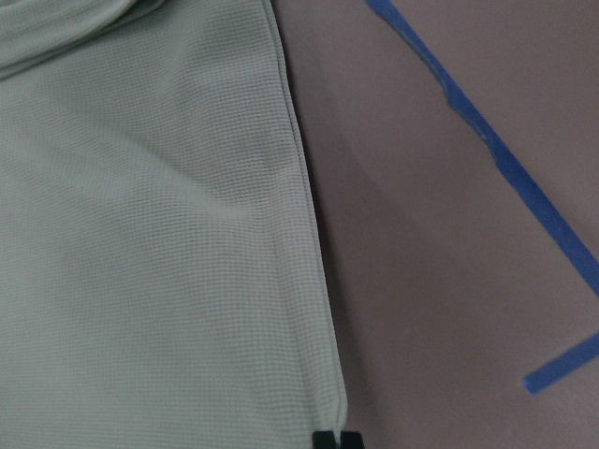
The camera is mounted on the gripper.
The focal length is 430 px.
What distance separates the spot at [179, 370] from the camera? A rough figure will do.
It's 24 centimeters away.
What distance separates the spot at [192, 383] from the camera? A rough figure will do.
It's 24 centimeters away.
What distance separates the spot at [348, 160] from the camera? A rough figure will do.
It's 23 centimeters away.
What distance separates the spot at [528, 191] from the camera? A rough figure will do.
It's 22 centimeters away.
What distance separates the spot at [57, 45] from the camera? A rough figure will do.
It's 26 centimeters away.
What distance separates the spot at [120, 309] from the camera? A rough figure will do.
It's 25 centimeters away.
